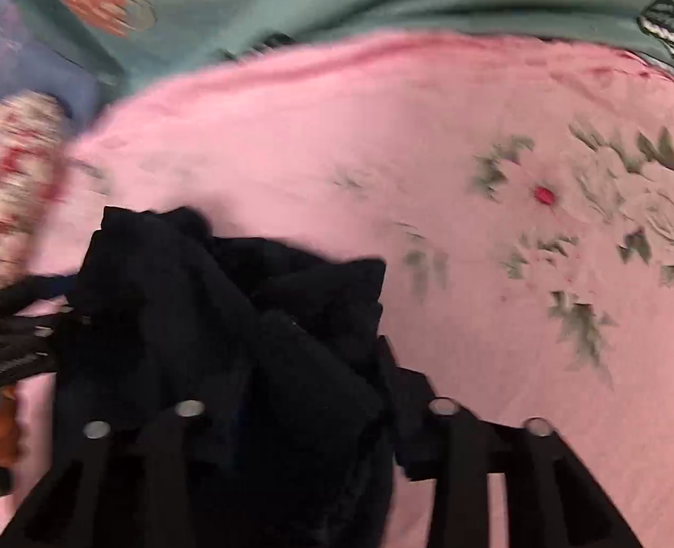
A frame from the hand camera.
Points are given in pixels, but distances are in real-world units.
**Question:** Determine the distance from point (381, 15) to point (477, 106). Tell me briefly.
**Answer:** Just about 15.0 cm.

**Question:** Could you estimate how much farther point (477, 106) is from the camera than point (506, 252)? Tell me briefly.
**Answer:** Point (477, 106) is farther by 4.4 cm.

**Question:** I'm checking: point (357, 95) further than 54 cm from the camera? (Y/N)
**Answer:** N.

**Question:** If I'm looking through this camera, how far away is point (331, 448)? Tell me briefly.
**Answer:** About 11.2 cm.

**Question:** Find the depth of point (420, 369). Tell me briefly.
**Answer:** The camera is 16.9 cm from point (420, 369).

